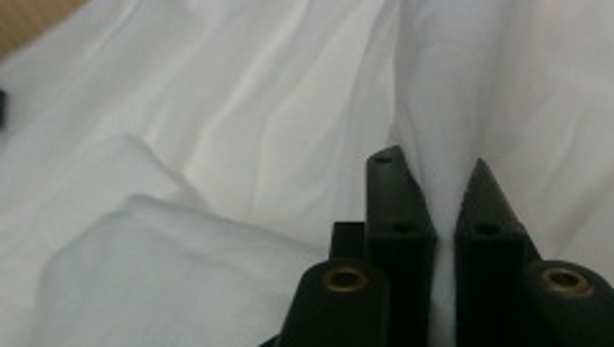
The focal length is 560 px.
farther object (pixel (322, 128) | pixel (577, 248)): pixel (322, 128)
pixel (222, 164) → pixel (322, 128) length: 4.3 centimeters
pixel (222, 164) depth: 23.1 centimeters
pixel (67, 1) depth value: 32.5 centimeters
